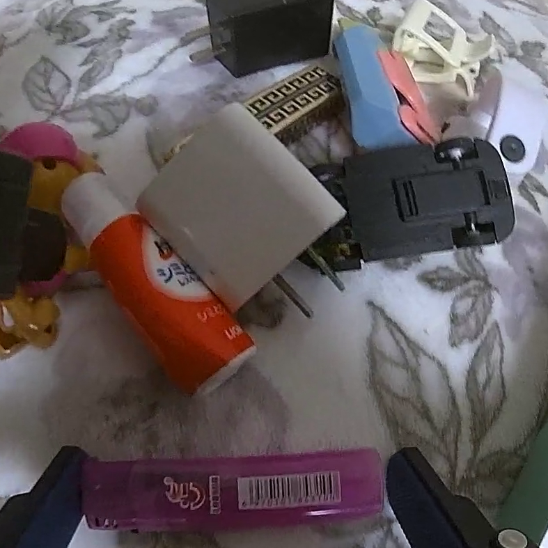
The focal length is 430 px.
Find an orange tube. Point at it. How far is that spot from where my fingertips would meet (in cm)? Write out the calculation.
Where the fingertips would meet: pixel (239, 452), depth ≈ 12.9 cm
Orange tube: pixel (183, 322), depth ≈ 10.6 cm
Ahead = object depth − fingertip depth = 10.6 − 12.9 = -2.3 cm
Right of the fingertips ≈ -1.4 cm
Down from the fingertips ≈ -3.9 cm
Total distance = √(ahead² + right² + down²) = √((-2.3)² + (-1.4)² + (-3.9)²) = 4.7 cm
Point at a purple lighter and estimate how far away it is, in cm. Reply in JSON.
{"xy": [330, 486], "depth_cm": 10.2}
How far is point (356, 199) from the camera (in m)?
0.118
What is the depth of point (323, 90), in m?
0.147
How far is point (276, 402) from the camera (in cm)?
12.0
